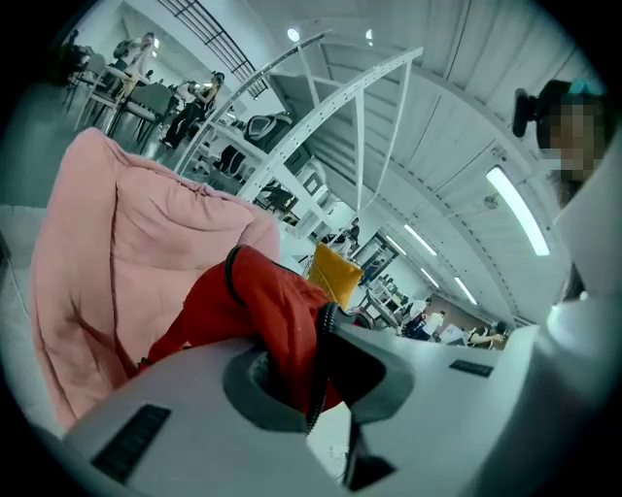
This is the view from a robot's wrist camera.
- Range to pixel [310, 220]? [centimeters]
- 237.9 centimeters
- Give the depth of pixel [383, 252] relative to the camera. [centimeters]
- 397.8 centimeters
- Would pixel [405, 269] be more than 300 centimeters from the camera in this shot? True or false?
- true
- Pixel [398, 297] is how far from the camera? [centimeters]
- 405.6 centimeters
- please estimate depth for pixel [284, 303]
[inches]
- 3.2 inches
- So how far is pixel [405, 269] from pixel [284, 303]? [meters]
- 4.926 meters
